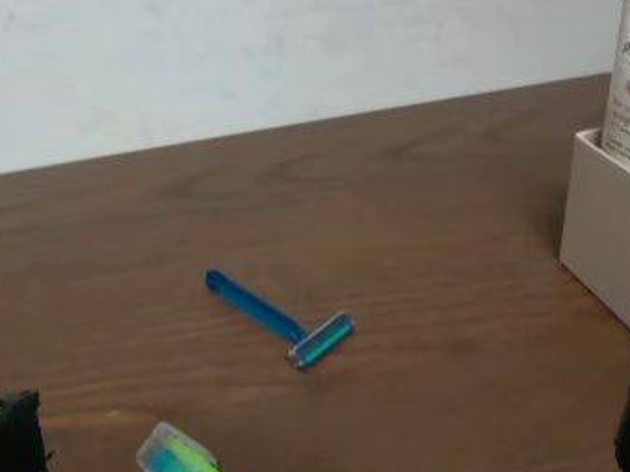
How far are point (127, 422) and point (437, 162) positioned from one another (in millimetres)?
330

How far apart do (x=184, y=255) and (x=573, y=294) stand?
0.866ft

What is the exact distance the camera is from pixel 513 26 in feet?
1.97

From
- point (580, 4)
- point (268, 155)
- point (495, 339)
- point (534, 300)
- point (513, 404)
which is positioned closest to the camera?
point (513, 404)

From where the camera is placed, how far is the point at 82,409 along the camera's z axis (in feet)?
1.08

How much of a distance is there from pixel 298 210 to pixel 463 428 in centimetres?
23.0

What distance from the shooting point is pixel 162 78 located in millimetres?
567

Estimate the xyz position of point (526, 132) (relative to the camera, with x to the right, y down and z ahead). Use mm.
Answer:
(195, -95, 550)

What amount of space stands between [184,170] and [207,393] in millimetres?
275

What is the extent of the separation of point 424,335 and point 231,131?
0.34 meters

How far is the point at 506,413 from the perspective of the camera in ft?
0.99

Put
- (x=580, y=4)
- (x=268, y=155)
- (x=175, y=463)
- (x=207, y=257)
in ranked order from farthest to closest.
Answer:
(x=580, y=4) → (x=268, y=155) → (x=207, y=257) → (x=175, y=463)

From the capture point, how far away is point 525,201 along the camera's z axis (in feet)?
1.50

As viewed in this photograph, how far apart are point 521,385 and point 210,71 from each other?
0.40 m

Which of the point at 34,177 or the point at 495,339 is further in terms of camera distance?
the point at 34,177

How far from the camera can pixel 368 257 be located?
0.42m

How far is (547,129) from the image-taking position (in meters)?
0.55

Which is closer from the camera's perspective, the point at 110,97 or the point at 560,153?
the point at 560,153

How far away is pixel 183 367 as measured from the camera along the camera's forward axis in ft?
1.15

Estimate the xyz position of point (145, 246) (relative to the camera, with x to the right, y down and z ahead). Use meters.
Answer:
(-0.128, 0.007, 0.458)

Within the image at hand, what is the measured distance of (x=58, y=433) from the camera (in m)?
0.32

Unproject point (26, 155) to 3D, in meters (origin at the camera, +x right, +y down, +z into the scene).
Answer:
(-0.281, -0.079, 0.584)

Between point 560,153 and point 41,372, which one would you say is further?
point 560,153
